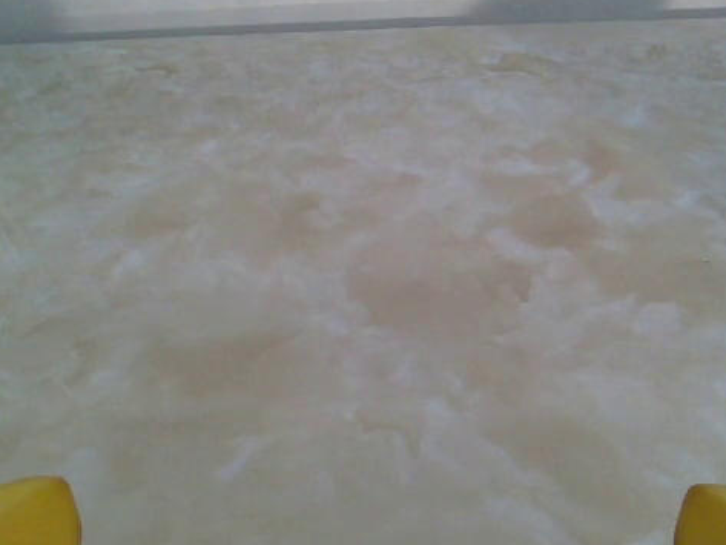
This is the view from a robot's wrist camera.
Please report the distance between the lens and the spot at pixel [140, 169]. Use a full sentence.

From the viewpoint of this photo, the spot at pixel [140, 169] is 29.4 centimeters away.

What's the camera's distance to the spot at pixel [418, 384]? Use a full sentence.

The camera depth at the spot at pixel [418, 384] is 20.0 centimeters.

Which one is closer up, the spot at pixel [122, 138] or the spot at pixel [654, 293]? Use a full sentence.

Between the spot at pixel [122, 138] and the spot at pixel [654, 293], the one that comes first in depth is the spot at pixel [654, 293].

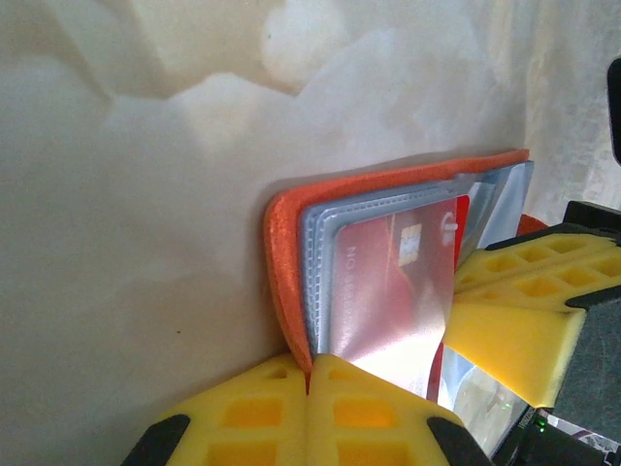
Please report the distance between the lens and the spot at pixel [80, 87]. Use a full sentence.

From the viewpoint of this photo, the spot at pixel [80, 87] is 4.9 centimeters away.

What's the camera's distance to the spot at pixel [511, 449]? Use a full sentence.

The camera depth at the spot at pixel [511, 449] is 34.8 centimeters.

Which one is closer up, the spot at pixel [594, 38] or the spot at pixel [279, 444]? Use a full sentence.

Between the spot at pixel [594, 38] and the spot at pixel [279, 444], the one that comes first in depth is the spot at pixel [279, 444].

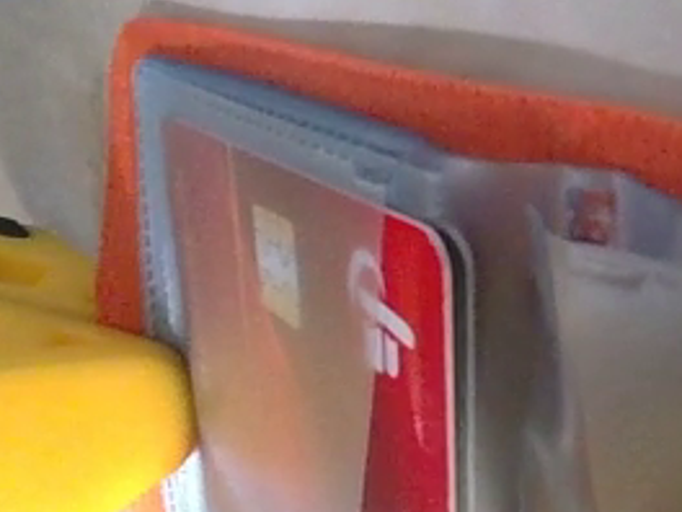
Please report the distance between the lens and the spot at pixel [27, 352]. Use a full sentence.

From the viewpoint of this photo, the spot at pixel [27, 352] is 12.2 centimeters away.

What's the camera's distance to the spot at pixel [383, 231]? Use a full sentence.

The camera depth at the spot at pixel [383, 231] is 8.2 centimeters.

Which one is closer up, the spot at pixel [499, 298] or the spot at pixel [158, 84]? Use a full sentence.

Between the spot at pixel [499, 298] and the spot at pixel [158, 84], the one that comes first in depth is the spot at pixel [499, 298].

